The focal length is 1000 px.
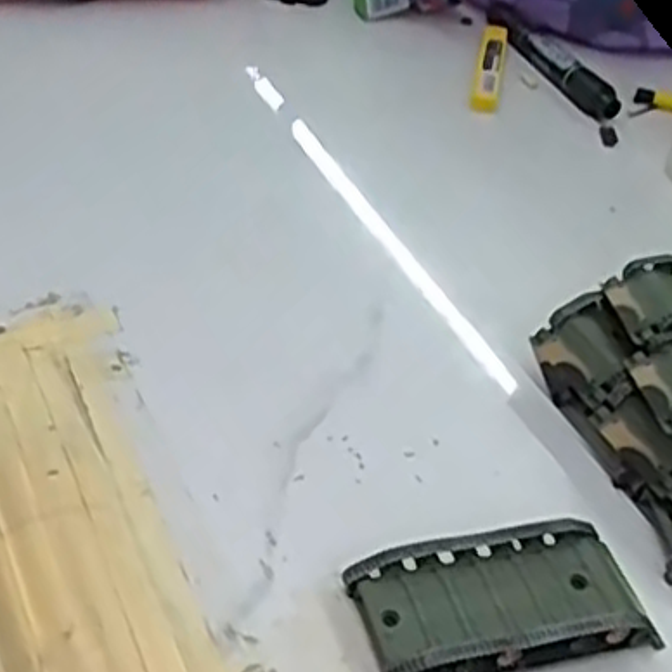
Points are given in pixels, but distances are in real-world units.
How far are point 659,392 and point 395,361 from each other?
4.26 inches

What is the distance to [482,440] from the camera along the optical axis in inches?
15.63

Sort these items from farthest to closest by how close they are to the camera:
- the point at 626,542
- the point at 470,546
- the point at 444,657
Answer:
the point at 626,542 → the point at 470,546 → the point at 444,657

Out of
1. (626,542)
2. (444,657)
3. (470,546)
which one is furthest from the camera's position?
(626,542)

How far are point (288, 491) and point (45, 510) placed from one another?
87 millimetres

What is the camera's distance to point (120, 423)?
0.37 meters

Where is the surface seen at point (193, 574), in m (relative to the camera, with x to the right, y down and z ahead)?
(-0.047, 0.079, 0.328)

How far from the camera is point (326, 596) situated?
0.33m

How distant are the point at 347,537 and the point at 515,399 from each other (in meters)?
0.11

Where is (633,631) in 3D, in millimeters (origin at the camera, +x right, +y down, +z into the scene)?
(94, 94, 321)

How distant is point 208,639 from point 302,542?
52 millimetres

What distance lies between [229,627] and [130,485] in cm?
6.6

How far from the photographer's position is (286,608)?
0.33m

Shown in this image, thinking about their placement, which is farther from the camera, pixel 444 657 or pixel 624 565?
pixel 624 565

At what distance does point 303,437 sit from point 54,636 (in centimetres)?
12.5

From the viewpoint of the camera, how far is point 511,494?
15.00 inches

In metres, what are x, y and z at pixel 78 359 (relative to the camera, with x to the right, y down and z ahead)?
(-0.104, 0.009, 0.398)

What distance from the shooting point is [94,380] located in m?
0.39

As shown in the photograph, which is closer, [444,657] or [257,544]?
[444,657]

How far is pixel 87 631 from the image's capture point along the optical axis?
30.0 cm

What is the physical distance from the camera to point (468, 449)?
1.286ft

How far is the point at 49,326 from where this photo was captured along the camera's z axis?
1.352ft
